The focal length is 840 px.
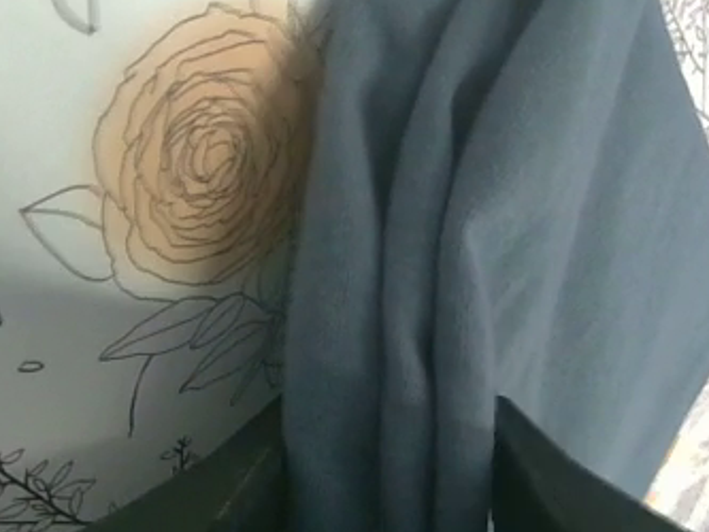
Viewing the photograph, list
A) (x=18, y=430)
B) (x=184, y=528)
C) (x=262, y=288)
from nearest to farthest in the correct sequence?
1. (x=184, y=528)
2. (x=18, y=430)
3. (x=262, y=288)

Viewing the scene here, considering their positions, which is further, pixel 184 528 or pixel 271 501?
pixel 271 501

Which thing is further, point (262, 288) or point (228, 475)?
point (262, 288)

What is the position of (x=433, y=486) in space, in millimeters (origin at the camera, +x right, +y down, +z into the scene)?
(11, 31, 117)

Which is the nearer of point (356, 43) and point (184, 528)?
point (184, 528)

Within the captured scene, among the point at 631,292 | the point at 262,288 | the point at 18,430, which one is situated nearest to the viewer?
the point at 18,430

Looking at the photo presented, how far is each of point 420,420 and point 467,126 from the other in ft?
0.149

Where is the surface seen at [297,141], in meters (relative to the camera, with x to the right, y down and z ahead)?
(-0.008, -0.018, 0.126)

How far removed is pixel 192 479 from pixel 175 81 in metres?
0.049

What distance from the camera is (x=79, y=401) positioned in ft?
0.370

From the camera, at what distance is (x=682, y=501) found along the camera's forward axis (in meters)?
0.536

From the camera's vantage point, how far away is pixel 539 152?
0.130m

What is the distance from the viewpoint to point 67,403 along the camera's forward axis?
11.1 centimetres

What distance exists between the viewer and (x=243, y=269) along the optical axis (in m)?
0.127

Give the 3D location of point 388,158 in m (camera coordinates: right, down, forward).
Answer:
(0.005, -0.016, 0.125)

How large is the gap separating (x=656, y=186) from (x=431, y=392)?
0.102 m

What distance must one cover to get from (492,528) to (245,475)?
0.046m

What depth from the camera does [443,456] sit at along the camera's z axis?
0.378ft

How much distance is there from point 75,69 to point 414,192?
48mm

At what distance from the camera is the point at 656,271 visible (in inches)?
8.19

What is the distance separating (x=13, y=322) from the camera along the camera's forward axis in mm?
101

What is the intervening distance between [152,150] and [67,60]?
1.6cm

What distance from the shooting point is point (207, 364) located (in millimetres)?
129
